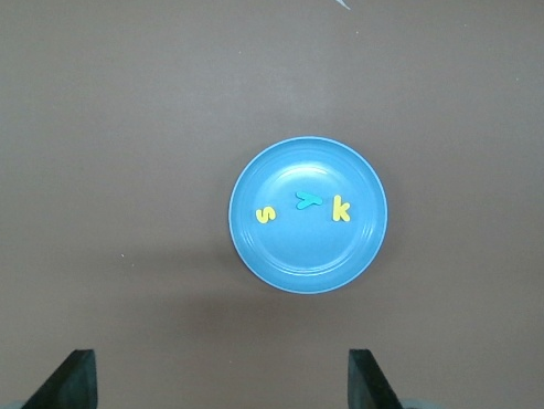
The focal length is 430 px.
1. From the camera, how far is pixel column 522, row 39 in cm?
55.2 cm
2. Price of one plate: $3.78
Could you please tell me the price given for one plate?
$3.78
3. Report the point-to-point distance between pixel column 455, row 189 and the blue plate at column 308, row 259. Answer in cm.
21.2 cm
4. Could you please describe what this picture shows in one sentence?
A blue plate holding three small letter shapes, two yellow and one teal, sits on a plain brownish-grey surface, with two dark gripper fingers at the bottom edge.
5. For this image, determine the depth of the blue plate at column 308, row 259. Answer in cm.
55.8 cm
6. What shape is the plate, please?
Round
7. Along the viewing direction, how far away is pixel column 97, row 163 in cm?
54.0 cm
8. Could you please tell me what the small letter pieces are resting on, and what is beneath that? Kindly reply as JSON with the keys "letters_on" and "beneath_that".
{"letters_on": "plate", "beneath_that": "brownish-grey surface"}
